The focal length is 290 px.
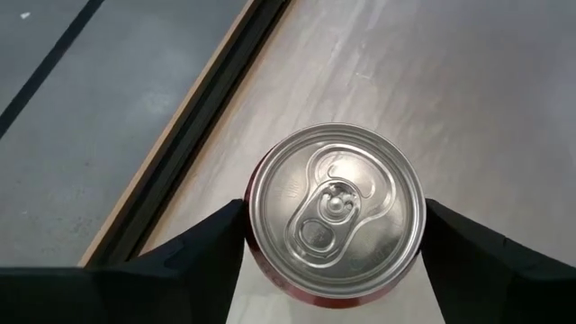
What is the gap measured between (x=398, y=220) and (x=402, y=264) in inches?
0.52

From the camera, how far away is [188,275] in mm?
63

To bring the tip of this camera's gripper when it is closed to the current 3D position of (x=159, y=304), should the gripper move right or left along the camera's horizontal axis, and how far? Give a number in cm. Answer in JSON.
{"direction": "left", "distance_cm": 3.4}

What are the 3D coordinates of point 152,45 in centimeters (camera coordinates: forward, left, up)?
(128.4, 61.3, 53.1)

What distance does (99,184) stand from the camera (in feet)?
3.646

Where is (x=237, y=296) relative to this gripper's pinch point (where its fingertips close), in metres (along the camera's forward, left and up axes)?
(0.087, 0.046, -0.070)

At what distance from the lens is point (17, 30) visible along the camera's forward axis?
136.5 cm

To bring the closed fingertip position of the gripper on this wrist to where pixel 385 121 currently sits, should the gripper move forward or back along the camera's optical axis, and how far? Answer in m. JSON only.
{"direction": "forward", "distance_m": 0.116}

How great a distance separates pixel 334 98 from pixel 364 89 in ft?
0.085

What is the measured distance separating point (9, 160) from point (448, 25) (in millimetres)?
1575

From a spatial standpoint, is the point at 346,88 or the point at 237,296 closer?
the point at 237,296

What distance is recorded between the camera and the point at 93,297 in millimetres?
39

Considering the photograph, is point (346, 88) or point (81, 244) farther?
point (81, 244)

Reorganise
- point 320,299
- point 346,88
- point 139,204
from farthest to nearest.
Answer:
point 346,88
point 139,204
point 320,299

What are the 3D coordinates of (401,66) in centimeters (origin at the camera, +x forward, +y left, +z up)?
(23.7, -9.1, 8.1)

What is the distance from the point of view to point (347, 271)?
0.287 ft

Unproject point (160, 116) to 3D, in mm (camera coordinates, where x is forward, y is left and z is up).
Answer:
(1180, 529, 197)

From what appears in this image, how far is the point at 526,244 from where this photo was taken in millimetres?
195

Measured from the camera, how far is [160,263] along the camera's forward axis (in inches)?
2.46

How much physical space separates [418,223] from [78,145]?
1405 millimetres

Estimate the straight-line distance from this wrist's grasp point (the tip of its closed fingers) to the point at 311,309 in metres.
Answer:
0.113

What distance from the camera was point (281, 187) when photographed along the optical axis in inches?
3.80

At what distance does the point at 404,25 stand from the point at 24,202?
144.3cm

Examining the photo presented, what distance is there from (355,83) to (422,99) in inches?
2.13

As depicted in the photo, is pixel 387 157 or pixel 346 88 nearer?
pixel 387 157

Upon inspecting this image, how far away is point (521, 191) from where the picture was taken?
8.06 inches

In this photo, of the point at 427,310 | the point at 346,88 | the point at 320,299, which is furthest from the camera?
the point at 346,88
